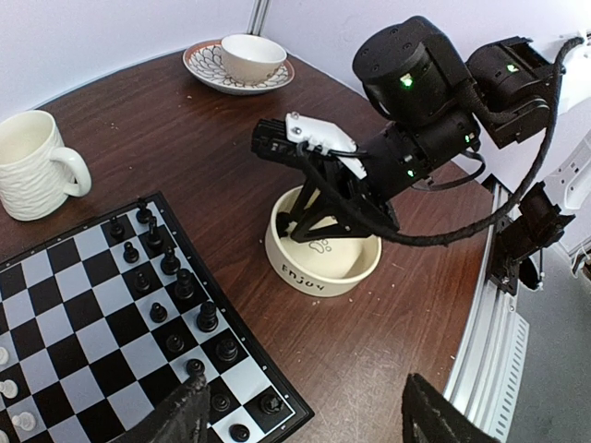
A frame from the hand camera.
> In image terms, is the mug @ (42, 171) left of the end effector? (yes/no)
Yes.
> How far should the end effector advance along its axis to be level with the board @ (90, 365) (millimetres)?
That'd be 71mm.
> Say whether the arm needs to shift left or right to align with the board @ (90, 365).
Looks like left.
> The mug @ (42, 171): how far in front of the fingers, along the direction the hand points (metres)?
0.170m or so.
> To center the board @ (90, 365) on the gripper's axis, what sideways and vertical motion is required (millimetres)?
Move 178mm left and 97mm down.
